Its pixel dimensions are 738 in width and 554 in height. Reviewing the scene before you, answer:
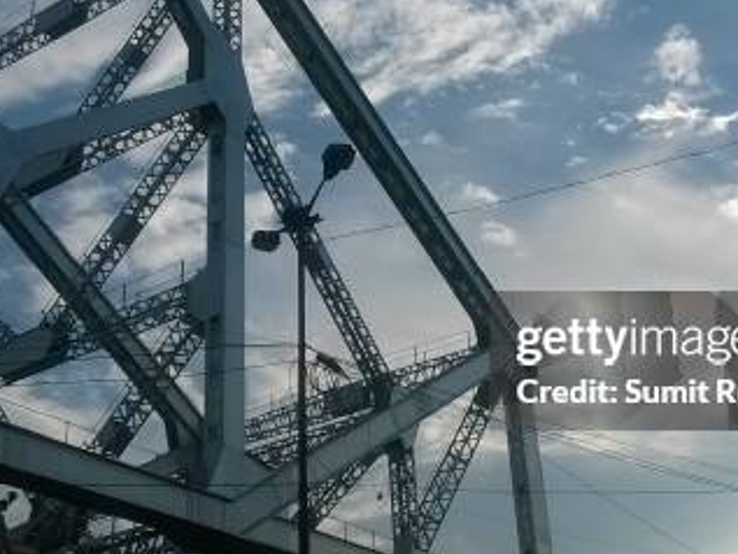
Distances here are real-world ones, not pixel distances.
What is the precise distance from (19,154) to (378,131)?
16009 millimetres

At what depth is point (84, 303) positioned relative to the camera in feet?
100

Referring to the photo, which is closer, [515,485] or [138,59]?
[138,59]

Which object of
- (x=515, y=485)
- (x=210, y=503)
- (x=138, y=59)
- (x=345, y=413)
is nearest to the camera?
(x=210, y=503)

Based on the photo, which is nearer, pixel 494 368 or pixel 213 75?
pixel 213 75

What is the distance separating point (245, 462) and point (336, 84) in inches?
572

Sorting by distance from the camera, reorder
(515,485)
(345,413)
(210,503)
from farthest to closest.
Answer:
(515,485) > (345,413) > (210,503)

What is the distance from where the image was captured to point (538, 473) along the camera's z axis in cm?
4888

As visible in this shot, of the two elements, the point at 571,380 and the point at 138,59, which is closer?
the point at 138,59

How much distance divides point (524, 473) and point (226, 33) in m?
24.0

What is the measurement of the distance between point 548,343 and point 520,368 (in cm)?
229

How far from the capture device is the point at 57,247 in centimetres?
3286

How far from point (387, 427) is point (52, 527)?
1135 centimetres

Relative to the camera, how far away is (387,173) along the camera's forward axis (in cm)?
4144

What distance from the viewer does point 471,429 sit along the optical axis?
47.0 m

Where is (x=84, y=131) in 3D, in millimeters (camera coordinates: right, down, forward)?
(-7149, -3663, 27908)

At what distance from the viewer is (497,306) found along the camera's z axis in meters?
47.4

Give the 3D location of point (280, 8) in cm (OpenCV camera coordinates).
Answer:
(-294, -893, 3672)

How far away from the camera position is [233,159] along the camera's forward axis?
3232 cm

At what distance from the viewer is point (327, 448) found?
33875 mm

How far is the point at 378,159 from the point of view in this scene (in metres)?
40.9

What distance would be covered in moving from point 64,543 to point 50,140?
1127cm

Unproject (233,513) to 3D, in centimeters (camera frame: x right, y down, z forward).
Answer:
(-349, 608, 2907)
